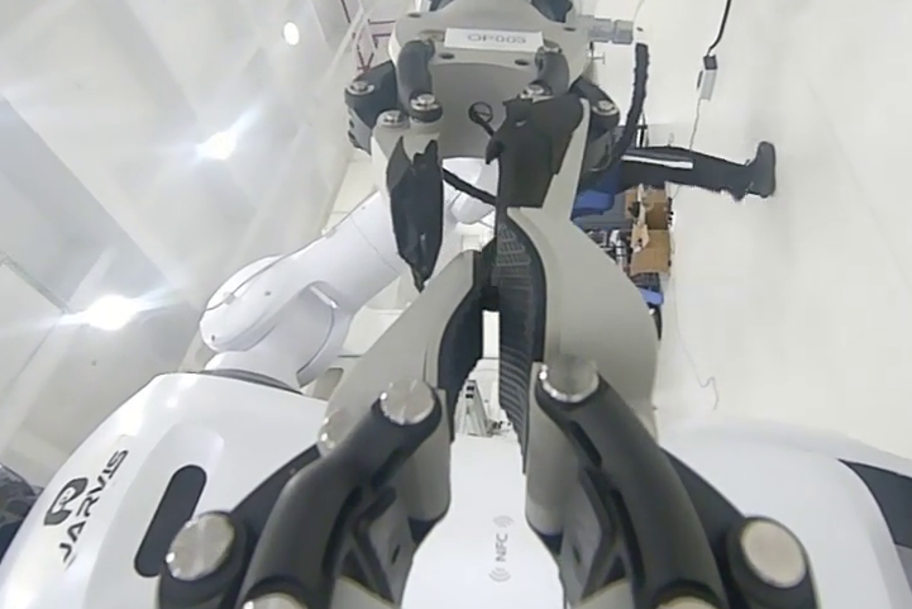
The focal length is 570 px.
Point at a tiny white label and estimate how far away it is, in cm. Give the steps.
Position in the image: (461, 37)
Edges: (445, 37), (543, 43)
Apparent span = √((543 - 445)² + (43 - 37)²) = 98 px
Real span ≈ 3.5 cm
Distance = focal length · real span / apparent span = 570 · 3.5 / 98 = 20.4 cm
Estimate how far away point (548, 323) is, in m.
0.10
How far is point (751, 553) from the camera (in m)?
0.07
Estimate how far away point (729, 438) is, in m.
0.41
